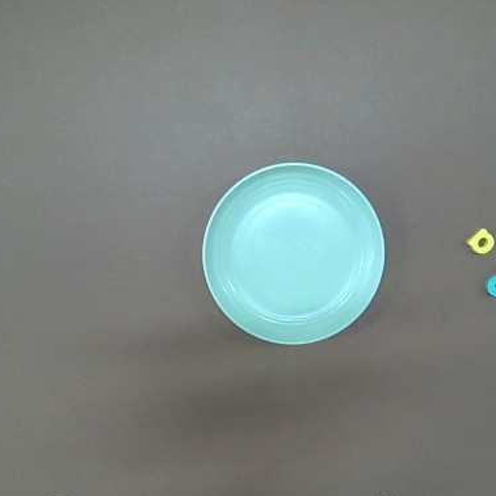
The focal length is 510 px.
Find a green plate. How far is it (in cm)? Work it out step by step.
Position in the image: (291, 253)
Endpoints: (202, 253), (385, 253)
Apparent size = 385 - 202 = 183 px
Physical size ≈ 19.7 cm
Distance = focal length * physical size / apparent size = 510 * 19.7 / 183 = 54.9 cm
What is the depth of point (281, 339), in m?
0.577
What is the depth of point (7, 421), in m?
0.618
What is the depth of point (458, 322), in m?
0.593
